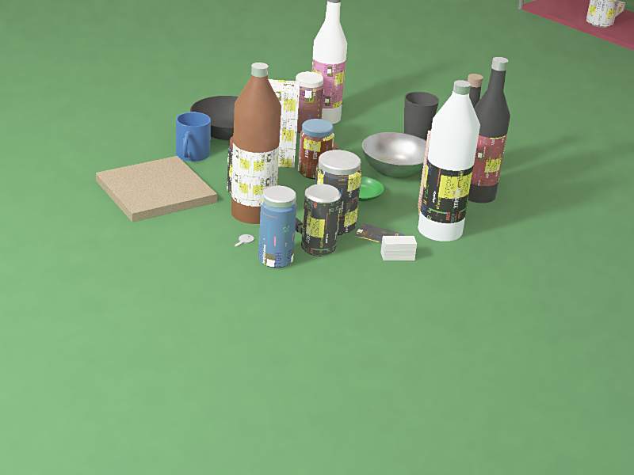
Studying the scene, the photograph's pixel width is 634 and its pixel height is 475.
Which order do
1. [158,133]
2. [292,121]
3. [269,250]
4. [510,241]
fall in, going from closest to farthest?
[269,250] < [510,241] < [292,121] < [158,133]

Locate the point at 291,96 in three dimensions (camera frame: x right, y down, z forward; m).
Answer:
(-0.053, -0.291, 2.205)

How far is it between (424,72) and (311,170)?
70.0 cm

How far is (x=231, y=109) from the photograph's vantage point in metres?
2.458

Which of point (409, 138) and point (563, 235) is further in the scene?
point (409, 138)

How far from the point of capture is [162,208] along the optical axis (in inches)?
81.70

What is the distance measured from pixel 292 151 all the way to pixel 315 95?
181 mm

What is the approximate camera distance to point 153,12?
9.985ft

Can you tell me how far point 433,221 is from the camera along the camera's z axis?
205.8 cm

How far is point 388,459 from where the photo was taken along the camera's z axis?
1542 millimetres

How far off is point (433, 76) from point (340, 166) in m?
0.877

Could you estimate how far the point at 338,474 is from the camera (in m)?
1.508

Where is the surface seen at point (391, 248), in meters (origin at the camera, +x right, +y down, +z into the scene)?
(0.139, 0.020, 1.987)

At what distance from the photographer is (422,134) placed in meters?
2.396

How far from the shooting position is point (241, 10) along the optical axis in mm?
3105

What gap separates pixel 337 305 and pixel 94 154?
719mm

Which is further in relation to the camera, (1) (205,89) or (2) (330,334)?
(1) (205,89)
